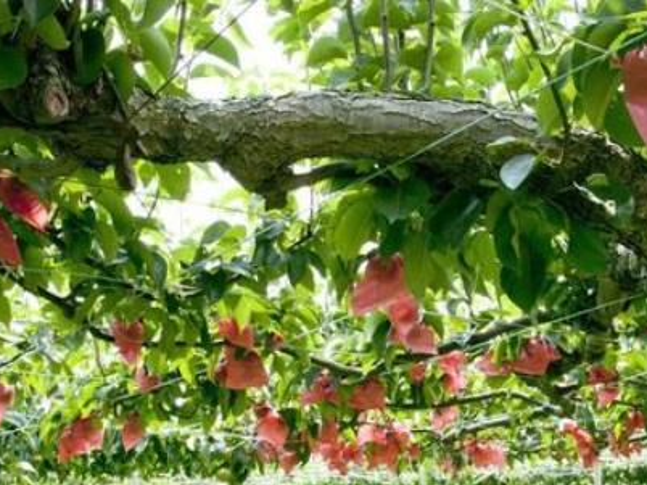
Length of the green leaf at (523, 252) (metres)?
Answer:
0.14 m.
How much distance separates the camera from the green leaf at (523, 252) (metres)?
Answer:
1.77 m.
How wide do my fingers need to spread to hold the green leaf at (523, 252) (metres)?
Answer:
0.07 m.
